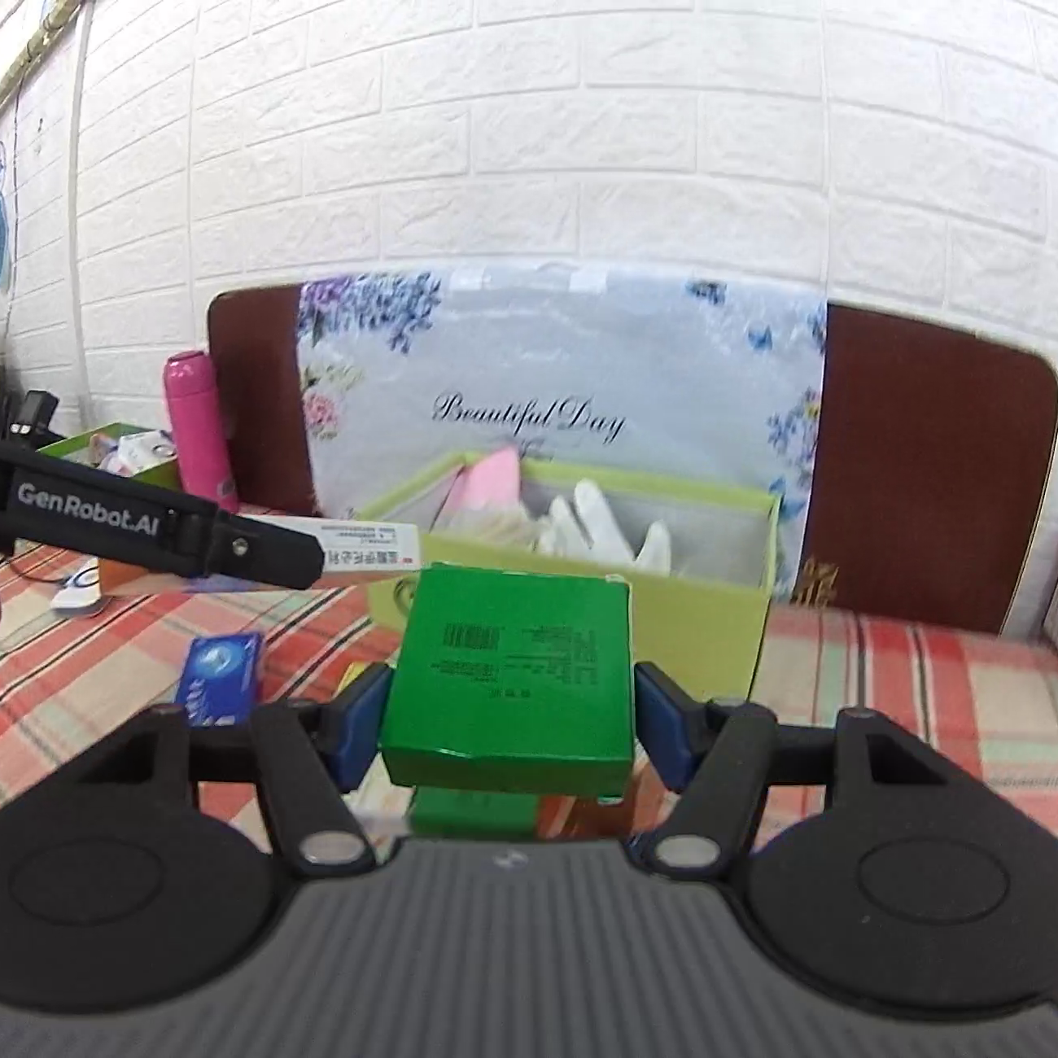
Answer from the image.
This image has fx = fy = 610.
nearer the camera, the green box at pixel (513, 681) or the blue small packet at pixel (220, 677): green box
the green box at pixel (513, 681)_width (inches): 2.0
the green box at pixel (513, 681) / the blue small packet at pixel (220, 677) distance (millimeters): 304
